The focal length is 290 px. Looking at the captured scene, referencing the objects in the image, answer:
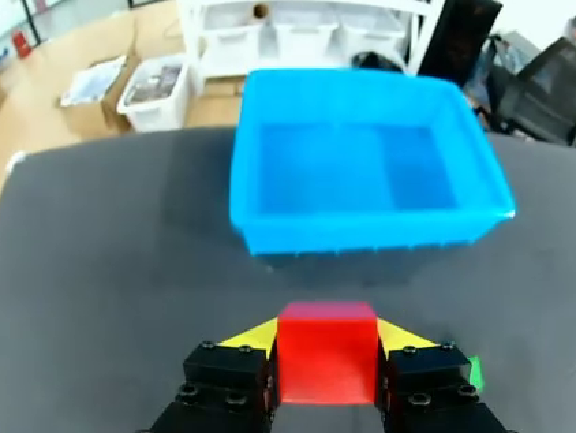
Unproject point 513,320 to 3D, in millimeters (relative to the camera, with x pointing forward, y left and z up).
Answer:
(210, -222, -108)

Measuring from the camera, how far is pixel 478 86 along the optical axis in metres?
1.27

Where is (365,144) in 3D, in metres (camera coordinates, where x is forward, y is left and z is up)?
(0.300, -0.083, 0.079)

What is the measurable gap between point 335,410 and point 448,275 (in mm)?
159

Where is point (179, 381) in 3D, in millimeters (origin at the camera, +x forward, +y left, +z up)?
(193, 91, -131)

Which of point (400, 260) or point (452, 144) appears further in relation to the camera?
point (452, 144)

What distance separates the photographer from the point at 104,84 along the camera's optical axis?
1.05 metres

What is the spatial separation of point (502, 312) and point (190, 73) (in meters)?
1.51

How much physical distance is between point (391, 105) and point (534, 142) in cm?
28.3

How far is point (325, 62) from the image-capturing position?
1.25 m

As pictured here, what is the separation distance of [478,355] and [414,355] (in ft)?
0.65

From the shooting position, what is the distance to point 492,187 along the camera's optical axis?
8.16 inches

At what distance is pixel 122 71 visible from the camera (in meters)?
1.11

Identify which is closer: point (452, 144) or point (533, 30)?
point (452, 144)

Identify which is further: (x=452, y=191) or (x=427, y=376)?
(x=452, y=191)

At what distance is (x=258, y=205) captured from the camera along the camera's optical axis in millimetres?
258

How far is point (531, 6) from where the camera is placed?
95.9 cm

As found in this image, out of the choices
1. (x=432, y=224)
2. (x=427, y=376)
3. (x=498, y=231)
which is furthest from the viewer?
(x=498, y=231)

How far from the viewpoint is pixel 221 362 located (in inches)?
3.07

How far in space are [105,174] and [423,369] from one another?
33.9 cm

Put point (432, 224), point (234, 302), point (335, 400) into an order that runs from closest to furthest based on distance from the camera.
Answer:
point (335, 400)
point (432, 224)
point (234, 302)

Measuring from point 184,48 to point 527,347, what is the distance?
2155 mm

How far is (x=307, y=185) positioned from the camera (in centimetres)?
27.6
